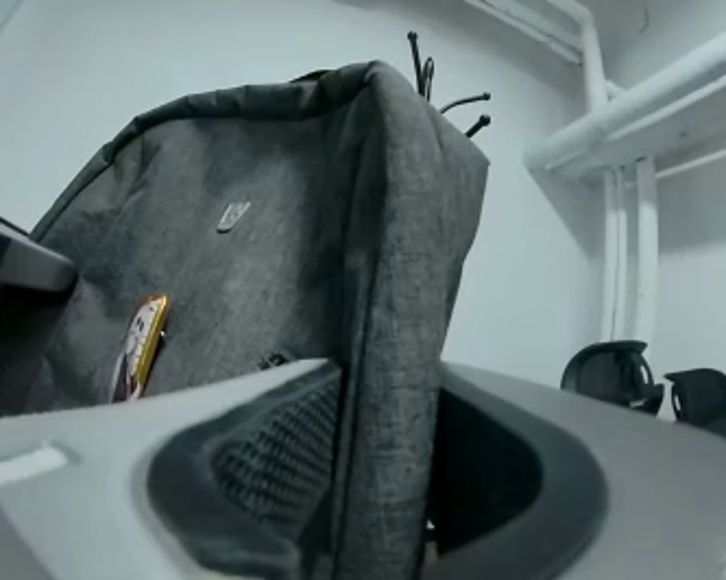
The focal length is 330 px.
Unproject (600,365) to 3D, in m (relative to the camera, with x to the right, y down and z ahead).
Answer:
(0.609, 0.229, 0.766)

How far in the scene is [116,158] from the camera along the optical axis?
19.7cm

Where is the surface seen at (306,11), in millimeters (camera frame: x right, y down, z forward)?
(-317, -1370, 1260)

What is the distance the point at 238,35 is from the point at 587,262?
2.226 m

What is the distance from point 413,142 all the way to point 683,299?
165.4 cm

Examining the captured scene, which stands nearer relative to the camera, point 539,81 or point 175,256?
point 175,256

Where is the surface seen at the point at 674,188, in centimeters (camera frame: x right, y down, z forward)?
(146.0, -37.7, 111.8)

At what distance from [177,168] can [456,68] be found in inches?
70.21

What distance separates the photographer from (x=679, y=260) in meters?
1.106

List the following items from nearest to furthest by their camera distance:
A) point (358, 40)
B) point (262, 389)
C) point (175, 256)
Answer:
point (262, 389) < point (175, 256) < point (358, 40)

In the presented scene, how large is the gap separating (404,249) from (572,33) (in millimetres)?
2105

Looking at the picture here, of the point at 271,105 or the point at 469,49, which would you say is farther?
the point at 469,49

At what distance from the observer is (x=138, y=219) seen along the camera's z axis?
178 millimetres

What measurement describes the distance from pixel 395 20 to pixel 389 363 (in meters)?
1.923

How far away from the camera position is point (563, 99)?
1615 millimetres

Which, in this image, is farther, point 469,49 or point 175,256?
point 469,49

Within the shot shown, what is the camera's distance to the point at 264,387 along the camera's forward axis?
0.089 m

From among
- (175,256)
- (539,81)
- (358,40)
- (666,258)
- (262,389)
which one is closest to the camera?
(262,389)

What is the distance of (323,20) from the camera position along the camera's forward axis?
50.47 inches

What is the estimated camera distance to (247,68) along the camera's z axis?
122.6 cm

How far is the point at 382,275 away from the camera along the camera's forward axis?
104 mm

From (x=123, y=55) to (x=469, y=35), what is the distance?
6.152 feet

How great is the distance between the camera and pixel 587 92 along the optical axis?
112.1 cm
